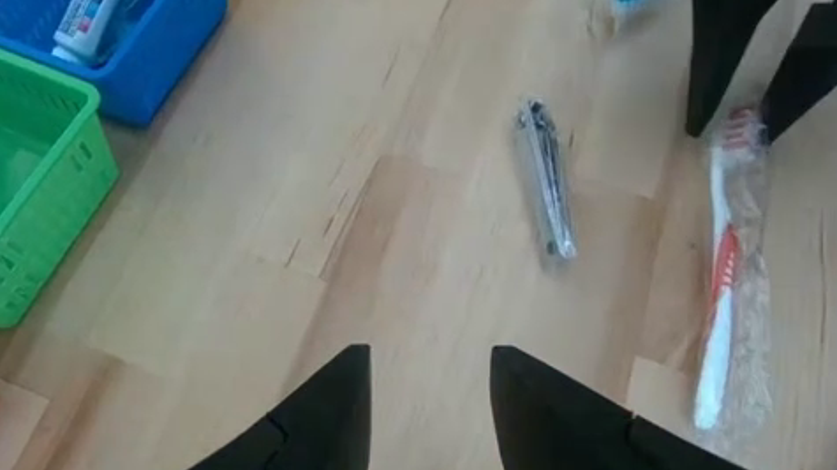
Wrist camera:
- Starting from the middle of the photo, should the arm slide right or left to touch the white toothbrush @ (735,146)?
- Right.
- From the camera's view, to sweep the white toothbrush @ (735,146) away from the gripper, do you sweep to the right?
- Yes.
